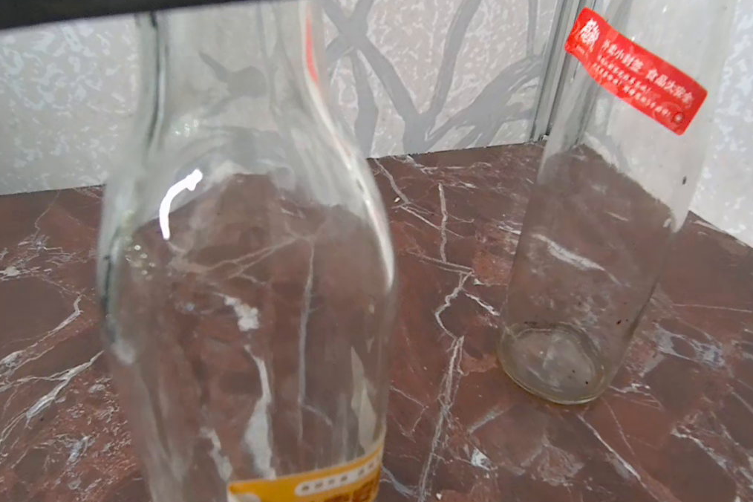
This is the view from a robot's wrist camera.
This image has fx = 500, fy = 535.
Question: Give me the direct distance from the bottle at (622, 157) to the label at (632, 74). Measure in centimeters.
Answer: 3.5 centimeters

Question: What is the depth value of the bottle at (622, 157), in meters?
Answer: 0.234 meters

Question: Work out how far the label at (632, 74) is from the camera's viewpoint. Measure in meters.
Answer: 0.219 meters

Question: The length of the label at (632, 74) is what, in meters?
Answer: 0.068 meters

